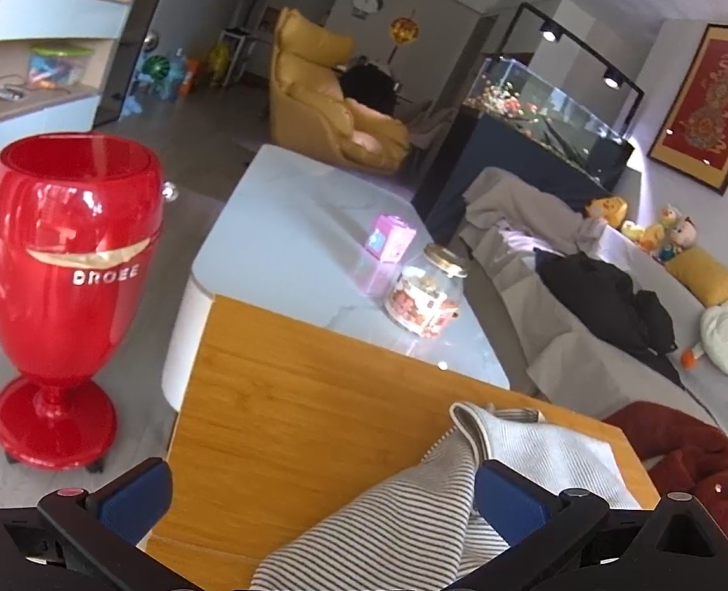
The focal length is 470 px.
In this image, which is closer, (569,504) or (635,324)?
(569,504)

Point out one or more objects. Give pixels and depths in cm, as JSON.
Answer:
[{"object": "grey sofa", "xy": [562, 335], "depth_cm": 137.9}, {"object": "striped garment", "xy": [383, 519], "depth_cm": 24.6}, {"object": "white coffee table", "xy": [308, 227], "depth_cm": 104.5}, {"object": "wooden tabletop", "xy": [275, 399], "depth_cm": 35.2}, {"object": "red garment", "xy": [713, 474], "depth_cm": 76.7}, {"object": "red urn-shaped bin", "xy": [65, 284], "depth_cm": 48.4}]

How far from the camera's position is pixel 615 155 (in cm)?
252.6

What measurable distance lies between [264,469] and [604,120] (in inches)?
126.28

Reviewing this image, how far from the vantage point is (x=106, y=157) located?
60.0cm

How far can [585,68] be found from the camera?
275.0 cm

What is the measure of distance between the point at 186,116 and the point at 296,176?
7.731 ft

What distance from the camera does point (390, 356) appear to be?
483 millimetres

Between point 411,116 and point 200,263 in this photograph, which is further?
point 411,116

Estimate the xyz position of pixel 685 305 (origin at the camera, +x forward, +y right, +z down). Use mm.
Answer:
(1618, 1311, -2)

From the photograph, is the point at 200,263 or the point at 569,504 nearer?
the point at 569,504

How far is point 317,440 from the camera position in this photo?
33.4 centimetres

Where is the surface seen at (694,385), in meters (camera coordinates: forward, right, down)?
(1.403, 1.206, 0.279)

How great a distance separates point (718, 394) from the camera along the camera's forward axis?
50.68 inches

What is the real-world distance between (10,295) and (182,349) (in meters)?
0.291

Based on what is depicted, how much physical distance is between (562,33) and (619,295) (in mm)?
1781

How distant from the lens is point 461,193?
8.120ft

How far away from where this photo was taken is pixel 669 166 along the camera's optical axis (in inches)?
85.85
